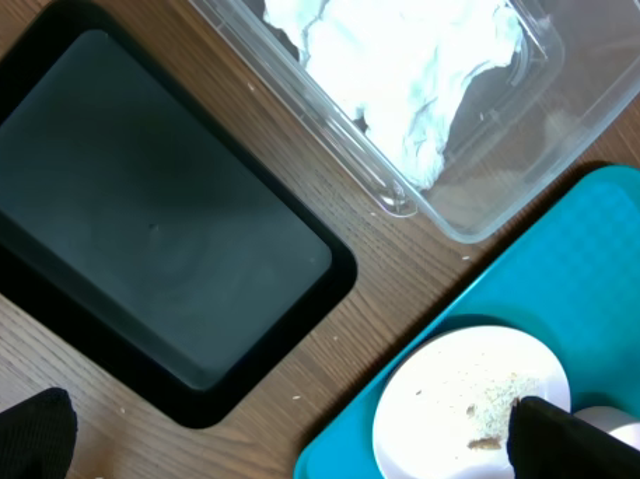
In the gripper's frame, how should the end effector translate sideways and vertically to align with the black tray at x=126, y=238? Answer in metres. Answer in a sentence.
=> To line the gripper up with the black tray at x=126, y=238 in its own frame, it should move 0.129 metres left and 0.070 metres down.
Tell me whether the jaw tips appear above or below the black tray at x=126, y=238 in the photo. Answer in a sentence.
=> The jaw tips appear below the black tray at x=126, y=238 in the photo.
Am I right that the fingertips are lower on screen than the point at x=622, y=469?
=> No.
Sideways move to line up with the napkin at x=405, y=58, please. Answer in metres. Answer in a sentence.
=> Taken left-right from the claw, the napkin at x=405, y=58 is located 0.080 metres right.
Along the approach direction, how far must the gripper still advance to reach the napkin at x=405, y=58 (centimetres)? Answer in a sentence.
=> Along where the gripper points, the separation between its tips and the napkin at x=405, y=58 is 29.2 centimetres.
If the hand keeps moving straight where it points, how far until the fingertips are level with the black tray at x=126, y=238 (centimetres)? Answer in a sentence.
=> In the gripper's forward direction, the gap from the tips to the black tray at x=126, y=238 measures 24.5 centimetres.
